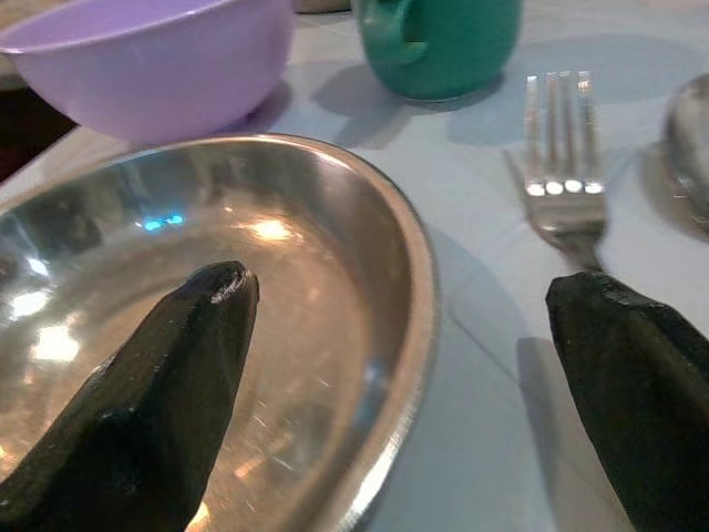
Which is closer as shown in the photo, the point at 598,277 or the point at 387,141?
the point at 598,277

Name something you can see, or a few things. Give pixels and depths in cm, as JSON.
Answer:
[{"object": "fork", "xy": [559, 145], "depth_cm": 15.1}]

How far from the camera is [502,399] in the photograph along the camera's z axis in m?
0.106

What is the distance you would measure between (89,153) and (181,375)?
0.239 metres

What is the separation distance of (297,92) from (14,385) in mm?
197

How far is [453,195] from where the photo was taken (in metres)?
0.166

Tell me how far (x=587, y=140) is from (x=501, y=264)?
0.055 meters

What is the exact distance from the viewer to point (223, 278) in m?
0.087

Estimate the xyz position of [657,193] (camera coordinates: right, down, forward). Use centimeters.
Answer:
(9.9, -2.2, 14.7)

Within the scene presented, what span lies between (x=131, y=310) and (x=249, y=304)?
87mm

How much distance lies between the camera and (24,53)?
0.174 meters

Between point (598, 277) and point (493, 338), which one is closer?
point (598, 277)

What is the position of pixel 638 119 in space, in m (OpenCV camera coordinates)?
(0.113, -0.057, 0.180)

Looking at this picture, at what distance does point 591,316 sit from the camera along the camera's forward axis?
0.081 m

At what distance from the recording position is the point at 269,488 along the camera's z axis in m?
0.103

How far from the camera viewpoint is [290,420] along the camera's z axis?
0.114 metres

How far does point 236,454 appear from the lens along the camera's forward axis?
0.358 ft

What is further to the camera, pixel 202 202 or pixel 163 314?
pixel 202 202
